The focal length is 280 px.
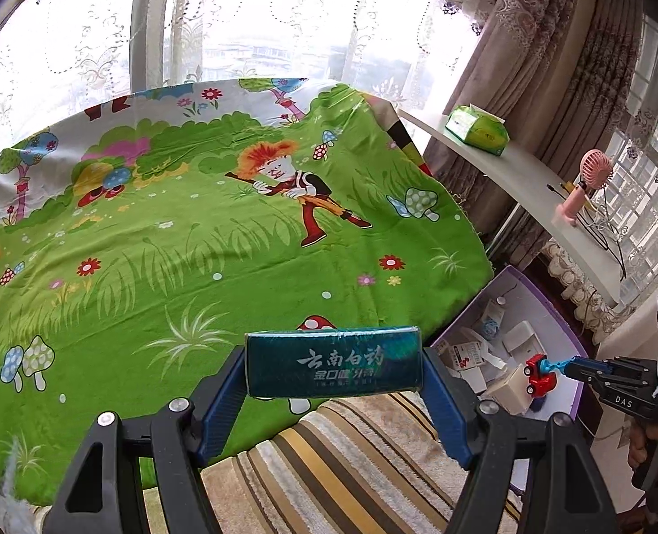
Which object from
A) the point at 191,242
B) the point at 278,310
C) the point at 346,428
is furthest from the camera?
the point at 191,242

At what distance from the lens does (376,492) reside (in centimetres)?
11.9

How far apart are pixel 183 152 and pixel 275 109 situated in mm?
216

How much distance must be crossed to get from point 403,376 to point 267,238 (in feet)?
0.91

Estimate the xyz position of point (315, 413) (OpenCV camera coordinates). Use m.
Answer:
(-0.010, 0.114, 0.194)

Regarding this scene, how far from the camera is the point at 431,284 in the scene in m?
0.35

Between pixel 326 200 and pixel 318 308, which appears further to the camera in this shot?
pixel 326 200

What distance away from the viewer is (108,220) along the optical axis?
31.8 centimetres

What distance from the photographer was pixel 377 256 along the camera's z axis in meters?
0.36

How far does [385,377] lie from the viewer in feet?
0.33

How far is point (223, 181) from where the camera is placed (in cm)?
41.5

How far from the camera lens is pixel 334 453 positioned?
14.8cm

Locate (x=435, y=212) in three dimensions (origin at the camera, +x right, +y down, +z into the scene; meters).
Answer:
(0.174, -0.089, 0.423)

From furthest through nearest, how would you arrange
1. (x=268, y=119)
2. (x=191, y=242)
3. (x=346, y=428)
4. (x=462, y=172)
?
1. (x=462, y=172)
2. (x=268, y=119)
3. (x=191, y=242)
4. (x=346, y=428)

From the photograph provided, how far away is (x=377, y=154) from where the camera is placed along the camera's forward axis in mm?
442

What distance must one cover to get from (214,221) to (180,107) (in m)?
0.32

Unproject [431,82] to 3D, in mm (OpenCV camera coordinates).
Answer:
(334, -615, 724)

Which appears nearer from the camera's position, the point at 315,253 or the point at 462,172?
the point at 315,253

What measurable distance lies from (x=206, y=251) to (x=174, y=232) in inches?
2.65

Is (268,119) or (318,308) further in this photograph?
(268,119)

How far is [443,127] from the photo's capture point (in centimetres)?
58.7

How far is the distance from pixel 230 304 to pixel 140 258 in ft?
0.47

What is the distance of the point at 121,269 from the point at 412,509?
36.9 centimetres
